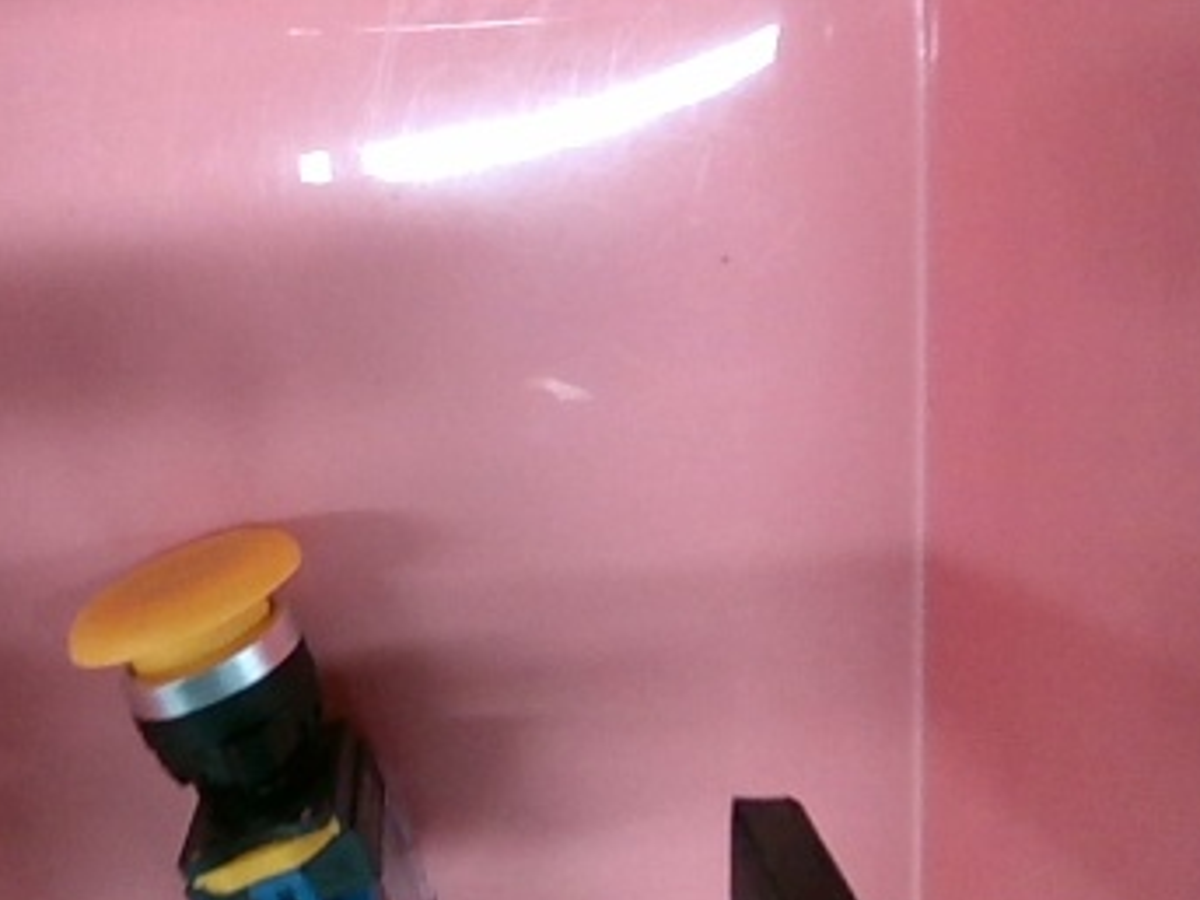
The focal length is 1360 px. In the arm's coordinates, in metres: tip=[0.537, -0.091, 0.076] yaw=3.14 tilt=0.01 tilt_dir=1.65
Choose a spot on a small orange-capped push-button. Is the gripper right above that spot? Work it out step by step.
Small orange-capped push-button: pixel (190, 607)
Going straight down, the gripper lands at: (355, 617)
Gap right in the image ≈ -0.023 m
Gap up in the image ≈ 0.014 m
Image right, in the arm's axes = (cos(yaw), sin(yaw)) = (cos(3.14), sin(3.14)) = (-1.000, 0.002)
Image up, in the arm's axes = (-sin(yaw), cos(yaw)) = (-0.002, -1.000)
Move = gap right × image right + gap up × image up = -0.023 × (-1.000, 0.002) + 0.014 × (-0.002, -1.000) = (0.023, -0.014) m
Goal = tip + move = (0.537, -0.091) + (0.023, -0.014) = (0.560, -0.105) m
Length of the move = √(0.023² + (-0.014)²) = 0.027 m
Lined up (within 0.02 m)? 0.027 ≥ 0.02, so no
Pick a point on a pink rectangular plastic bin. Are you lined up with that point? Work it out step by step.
Pink rectangular plastic bin: pixel (736, 162)
Going straight down, the gripper lands at: (355, 617)
Gap right in the image ≈ 0.065 m
Gap up in the image ≈ 0.079 m
Image right, in the arm's axes = (cos(yaw), sin(yaw)) = (cos(3.14), sin(3.14)) = (-1.000, 0.002)
Image up, in the arm's axes = (-sin(yaw), cos(yaw)) = (-0.002, -1.000)
Move = gap right × image right + gap up × image up = 0.065 × (-1.000, 0.002) + 0.079 × (-0.002, -1.000) = (-0.065, -0.079) m
Goal = tip + move = (0.537, -0.091) + (-0.065, -0.079) = (0.472, -0.170) m
Length of the move = √((-0.065)² + (-0.079)²) = 0.102 m
Lined up (within 0.02 m)? 0.102 ≥ 0.02, so no
